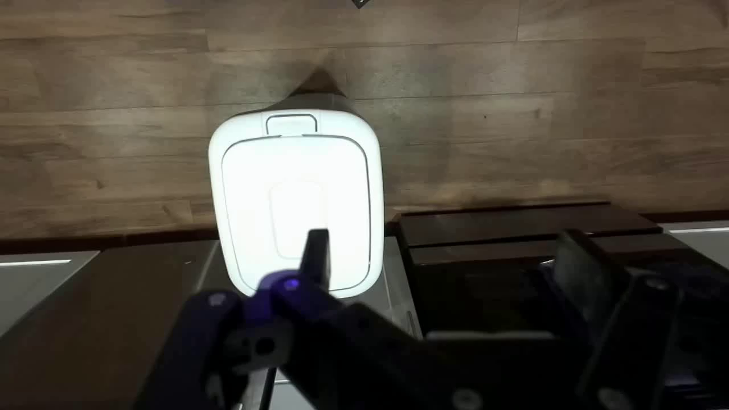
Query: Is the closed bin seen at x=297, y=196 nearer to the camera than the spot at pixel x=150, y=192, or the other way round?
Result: The closed bin seen at x=297, y=196.
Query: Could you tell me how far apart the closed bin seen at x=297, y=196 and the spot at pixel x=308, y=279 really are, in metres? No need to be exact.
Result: 0.64 m.
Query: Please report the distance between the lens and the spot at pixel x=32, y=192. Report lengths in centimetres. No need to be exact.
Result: 135 cm.
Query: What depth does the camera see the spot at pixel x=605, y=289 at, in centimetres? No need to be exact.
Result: 13 cm.
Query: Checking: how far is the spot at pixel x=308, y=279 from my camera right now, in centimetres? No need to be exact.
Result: 12 cm.
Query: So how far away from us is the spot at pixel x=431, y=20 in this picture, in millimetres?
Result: 1215 mm.
